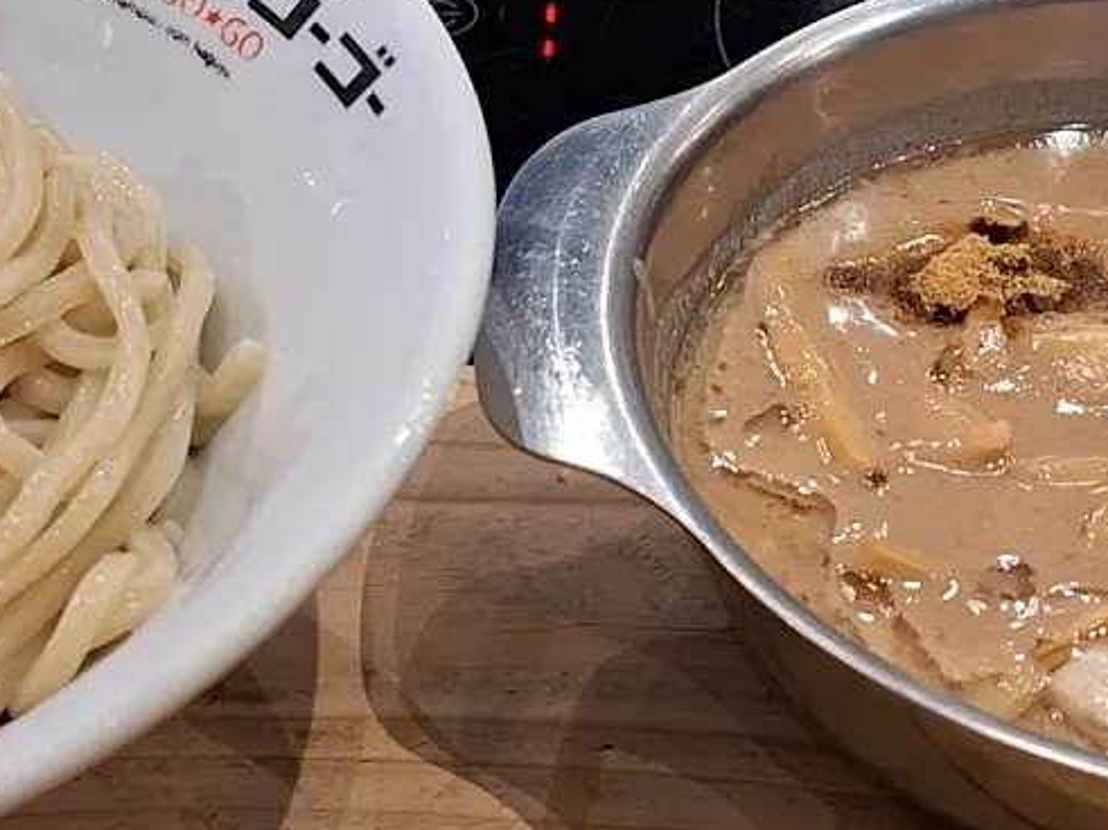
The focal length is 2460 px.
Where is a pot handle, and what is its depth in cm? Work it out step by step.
Pixel: (572, 305)
Edges: (563, 463), (583, 122)
Apparent size = sqrt((583 - 563)^2 + (463 - 122)^2) = 342 px
Real size: about 4.1 cm
Depth = focal length * real size / apparent size = 2460 * 4.1 / 342 = 29.5 cm
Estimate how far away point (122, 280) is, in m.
0.314
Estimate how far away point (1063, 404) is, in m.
0.323
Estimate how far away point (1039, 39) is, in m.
0.349
